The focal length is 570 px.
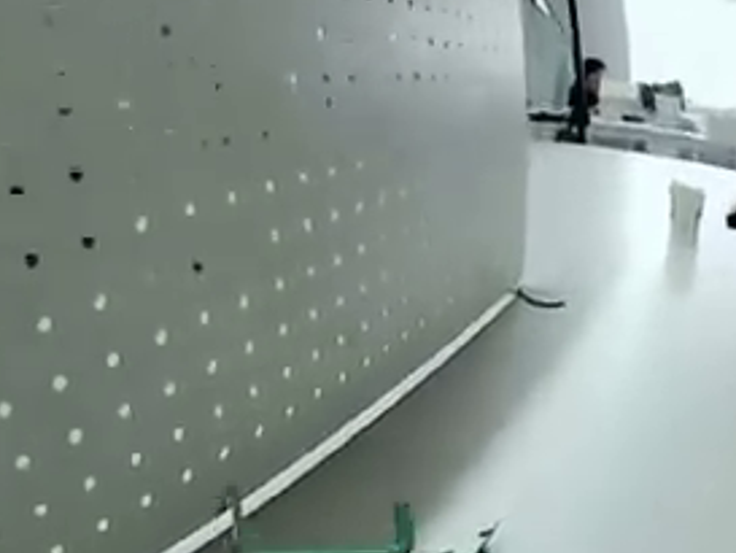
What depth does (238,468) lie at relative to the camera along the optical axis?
0.296m

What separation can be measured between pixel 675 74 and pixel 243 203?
566.2 centimetres

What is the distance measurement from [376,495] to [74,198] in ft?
0.784

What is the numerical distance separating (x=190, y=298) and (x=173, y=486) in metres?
0.096

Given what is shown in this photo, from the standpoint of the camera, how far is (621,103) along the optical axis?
374.0cm

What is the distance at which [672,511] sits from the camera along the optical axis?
0.298m

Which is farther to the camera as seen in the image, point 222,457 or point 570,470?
point 570,470

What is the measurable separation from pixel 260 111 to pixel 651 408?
360mm

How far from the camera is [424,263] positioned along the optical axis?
0.428m

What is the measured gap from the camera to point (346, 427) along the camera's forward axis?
0.378 meters

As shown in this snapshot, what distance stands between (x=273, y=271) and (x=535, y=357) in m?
0.291

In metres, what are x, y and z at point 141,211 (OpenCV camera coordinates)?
(-0.091, -0.028, 0.219)

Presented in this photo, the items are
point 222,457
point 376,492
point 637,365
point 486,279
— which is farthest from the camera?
point 486,279

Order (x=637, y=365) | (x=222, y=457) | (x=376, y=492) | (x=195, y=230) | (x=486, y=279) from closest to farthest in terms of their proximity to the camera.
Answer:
(x=195, y=230)
(x=222, y=457)
(x=376, y=492)
(x=637, y=365)
(x=486, y=279)

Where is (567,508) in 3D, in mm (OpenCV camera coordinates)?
(127, 132, 310)

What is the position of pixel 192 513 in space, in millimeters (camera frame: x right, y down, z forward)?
(-89, 125, 271)

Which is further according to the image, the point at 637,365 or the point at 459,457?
the point at 637,365

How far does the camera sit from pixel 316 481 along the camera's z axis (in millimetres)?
335

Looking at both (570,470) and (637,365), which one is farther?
(637,365)

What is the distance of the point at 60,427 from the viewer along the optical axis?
0.200m

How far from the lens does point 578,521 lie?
29.7cm

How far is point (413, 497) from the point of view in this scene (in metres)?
0.322

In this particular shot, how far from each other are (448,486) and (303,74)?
25.0cm
